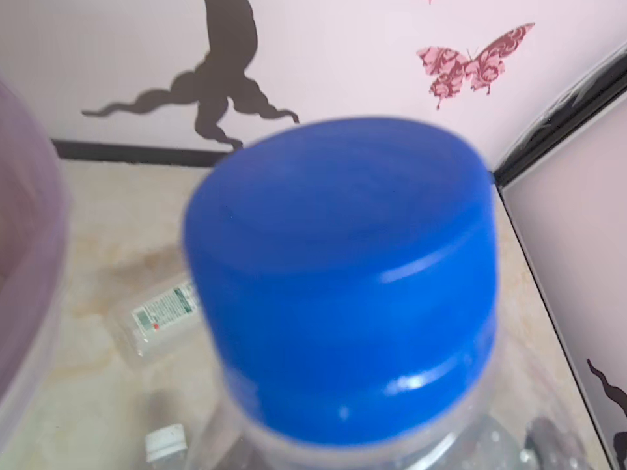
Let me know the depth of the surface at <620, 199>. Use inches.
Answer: 26.3 inches.
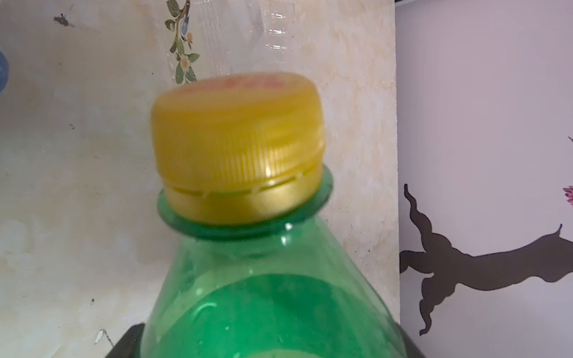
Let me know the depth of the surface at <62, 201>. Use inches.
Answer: 7.7 inches.
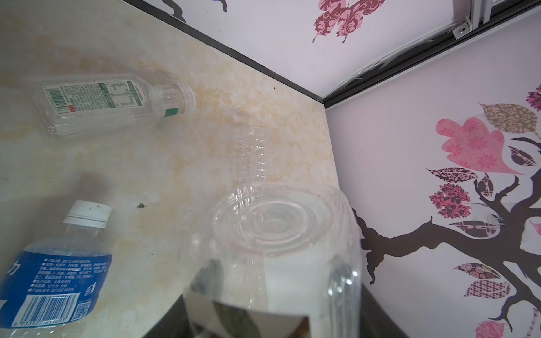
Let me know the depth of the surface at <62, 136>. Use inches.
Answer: 8.3 inches.
